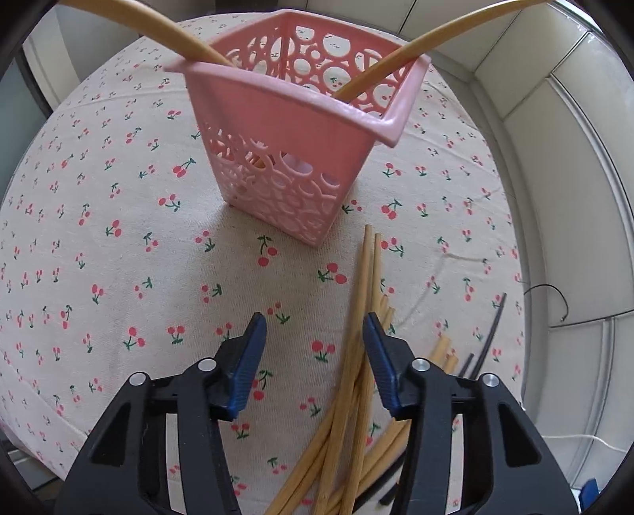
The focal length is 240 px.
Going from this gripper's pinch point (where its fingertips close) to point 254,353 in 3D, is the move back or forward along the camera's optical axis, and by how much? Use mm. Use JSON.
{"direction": "back", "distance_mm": 36}

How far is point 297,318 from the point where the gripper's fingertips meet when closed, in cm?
1.2

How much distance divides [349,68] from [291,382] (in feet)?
0.56

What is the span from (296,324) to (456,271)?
124 millimetres

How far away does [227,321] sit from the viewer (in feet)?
0.42

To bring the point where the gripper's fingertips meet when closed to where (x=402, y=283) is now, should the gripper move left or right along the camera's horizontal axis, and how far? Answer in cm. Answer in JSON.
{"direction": "right", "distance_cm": 5.6}

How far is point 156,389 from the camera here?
0.207 ft

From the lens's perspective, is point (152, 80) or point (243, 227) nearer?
point (243, 227)

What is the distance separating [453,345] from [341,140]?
6.24 inches

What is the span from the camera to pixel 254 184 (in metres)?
0.11

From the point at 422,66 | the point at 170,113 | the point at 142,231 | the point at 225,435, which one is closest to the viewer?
the point at 422,66

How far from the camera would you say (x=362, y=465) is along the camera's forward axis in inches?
4.37

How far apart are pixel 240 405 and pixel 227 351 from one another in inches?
0.92

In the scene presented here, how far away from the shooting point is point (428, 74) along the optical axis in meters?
0.24

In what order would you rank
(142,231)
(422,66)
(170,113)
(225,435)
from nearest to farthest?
(422,66)
(225,435)
(142,231)
(170,113)

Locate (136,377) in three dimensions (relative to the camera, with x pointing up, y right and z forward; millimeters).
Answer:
(-41, -63, 60)

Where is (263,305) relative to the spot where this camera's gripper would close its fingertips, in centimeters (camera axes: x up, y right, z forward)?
(0.9, -3.0, 0.3)

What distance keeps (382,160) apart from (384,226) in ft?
0.19

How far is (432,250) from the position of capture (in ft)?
0.54

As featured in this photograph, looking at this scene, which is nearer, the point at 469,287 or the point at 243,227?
the point at 243,227

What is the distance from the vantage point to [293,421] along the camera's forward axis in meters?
0.12

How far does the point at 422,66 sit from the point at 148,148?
0.19m

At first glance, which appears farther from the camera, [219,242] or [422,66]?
[219,242]

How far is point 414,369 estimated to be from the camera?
7.2 centimetres

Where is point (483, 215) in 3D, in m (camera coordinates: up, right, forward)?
(0.041, 0.157, 0.189)

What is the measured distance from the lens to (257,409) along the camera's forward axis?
11.6 centimetres

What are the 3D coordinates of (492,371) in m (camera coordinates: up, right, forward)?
(-0.094, 0.147, 0.148)
